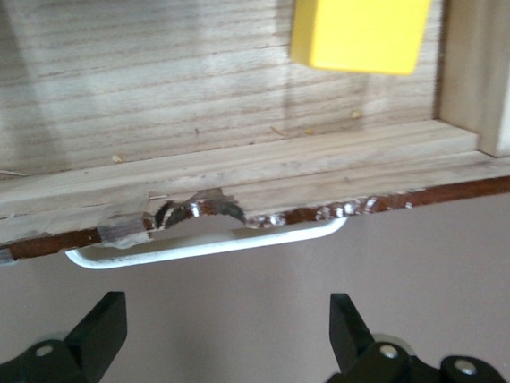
Straight-line range from the fingertips to the yellow block at x=361, y=12: 14.7 centimeters.
Straight-line range from the fingertips to the handle at x=95, y=258: 10.7 centimeters.
